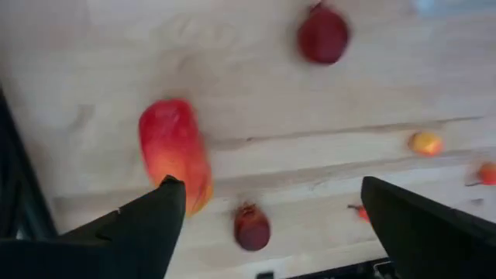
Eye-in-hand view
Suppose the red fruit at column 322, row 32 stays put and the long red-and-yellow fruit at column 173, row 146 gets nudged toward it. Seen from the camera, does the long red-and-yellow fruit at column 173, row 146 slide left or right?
right
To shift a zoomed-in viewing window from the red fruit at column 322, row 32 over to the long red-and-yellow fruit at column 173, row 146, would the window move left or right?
left
